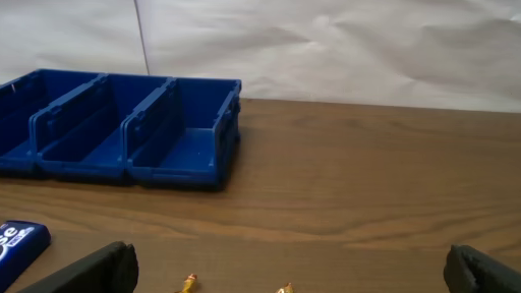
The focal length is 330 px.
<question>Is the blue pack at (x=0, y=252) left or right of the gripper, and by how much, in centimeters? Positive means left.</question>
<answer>+23.7</answer>
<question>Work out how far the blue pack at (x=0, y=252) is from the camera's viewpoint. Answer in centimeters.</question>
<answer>26.4</answer>
